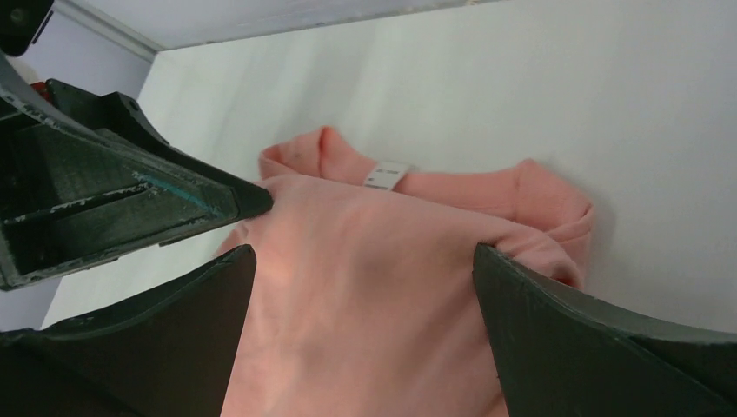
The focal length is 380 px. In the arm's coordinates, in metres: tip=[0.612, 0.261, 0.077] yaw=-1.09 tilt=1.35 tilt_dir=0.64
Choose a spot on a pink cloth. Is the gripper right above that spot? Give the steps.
Pink cloth: at (364, 347)
Going straight down, the gripper lands at: (389, 263)
Offset right in the image ≈ -0.014 m
Offset up in the image ≈ -0.034 m
Image right, in the arm's axes = (cos(yaw), sin(yaw)) = (cos(-1.09), sin(-1.09)) = (0.462, -0.887)
Image up, in the arm's axes = (-sin(yaw), cos(yaw)) = (0.887, 0.462)
Move = offset right · image right + offset up · image up = -0.014 · (0.462, -0.887) + (-0.034) · (0.887, 0.462) = (-0.037, -0.003) m
Target = tip + move = (0.612, 0.261) + (-0.037, -0.003) = (0.575, 0.258) m
Distance to move = √((-0.037)² + (-0.003)²) = 0.037 m
Lined up (within 0.02 m)? 0.037 ≥ 0.02, so no
